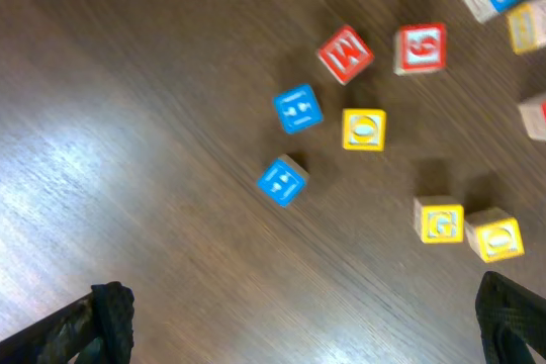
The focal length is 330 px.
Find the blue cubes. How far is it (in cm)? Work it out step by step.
Position in the image: (298, 107)
Edges: (290, 90), (306, 127)
Span in the image = sqrt((306 - 290)^2 + (127 - 90)^2) = 40 px
Real span ≈ 3.1 cm
Distance = focal length * real span / span in the image = 330 * 3.1 / 40 = 25.6 cm
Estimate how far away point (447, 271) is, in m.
0.298
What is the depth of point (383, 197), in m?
0.291
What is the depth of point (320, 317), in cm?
32.7
